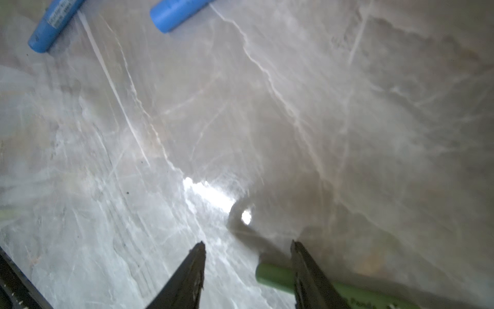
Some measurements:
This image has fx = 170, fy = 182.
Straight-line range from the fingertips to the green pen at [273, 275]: 26mm.
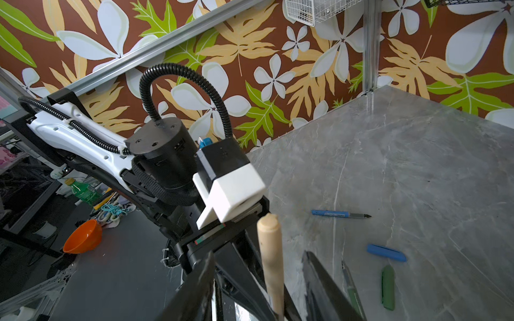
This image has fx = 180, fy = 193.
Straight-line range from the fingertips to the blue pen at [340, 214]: 367mm.
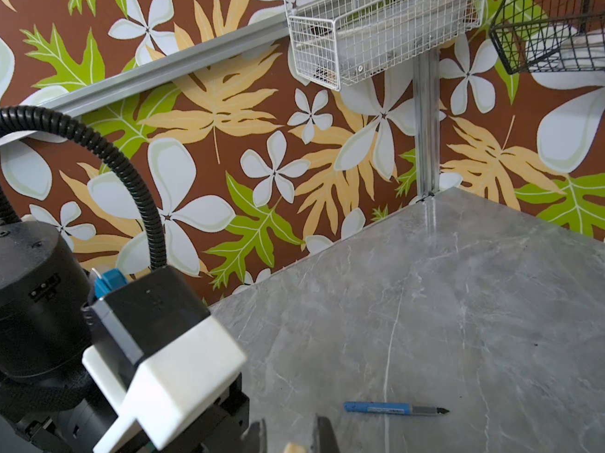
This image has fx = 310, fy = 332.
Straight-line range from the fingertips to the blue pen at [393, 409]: 343mm.
